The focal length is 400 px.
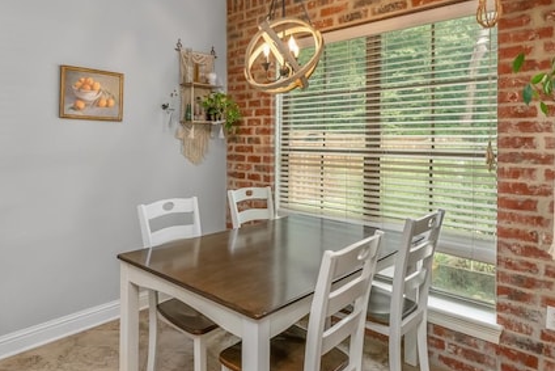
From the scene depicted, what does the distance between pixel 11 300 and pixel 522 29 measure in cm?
318

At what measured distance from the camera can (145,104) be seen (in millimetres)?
2886

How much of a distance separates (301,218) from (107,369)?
4.86ft

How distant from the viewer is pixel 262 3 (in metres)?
3.17

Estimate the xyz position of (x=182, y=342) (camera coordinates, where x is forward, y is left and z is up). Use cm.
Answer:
(258, 62, -100)

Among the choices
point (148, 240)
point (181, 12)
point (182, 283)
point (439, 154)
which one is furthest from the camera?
point (181, 12)

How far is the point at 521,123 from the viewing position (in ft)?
7.00

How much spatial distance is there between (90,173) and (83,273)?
685 millimetres

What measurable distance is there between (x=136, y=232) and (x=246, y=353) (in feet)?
6.03

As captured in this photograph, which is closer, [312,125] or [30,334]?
[30,334]

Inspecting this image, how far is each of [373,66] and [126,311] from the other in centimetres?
211

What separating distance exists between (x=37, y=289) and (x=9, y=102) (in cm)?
117

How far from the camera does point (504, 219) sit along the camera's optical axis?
2222 mm

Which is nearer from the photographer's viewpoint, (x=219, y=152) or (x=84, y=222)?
(x=84, y=222)

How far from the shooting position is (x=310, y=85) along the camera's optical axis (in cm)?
306

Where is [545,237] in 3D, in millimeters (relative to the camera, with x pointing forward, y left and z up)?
(2118, -1257, -238)

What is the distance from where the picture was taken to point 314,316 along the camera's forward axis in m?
1.36

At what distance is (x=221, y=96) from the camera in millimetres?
3228

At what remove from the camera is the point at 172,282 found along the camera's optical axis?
5.10ft

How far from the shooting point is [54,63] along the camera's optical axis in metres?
2.33

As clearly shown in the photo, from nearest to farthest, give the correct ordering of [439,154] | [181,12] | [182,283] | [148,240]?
[182,283]
[148,240]
[439,154]
[181,12]

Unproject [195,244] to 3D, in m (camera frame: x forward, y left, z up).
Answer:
(2.02, 0.43, -0.30)

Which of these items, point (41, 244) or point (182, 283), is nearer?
point (182, 283)
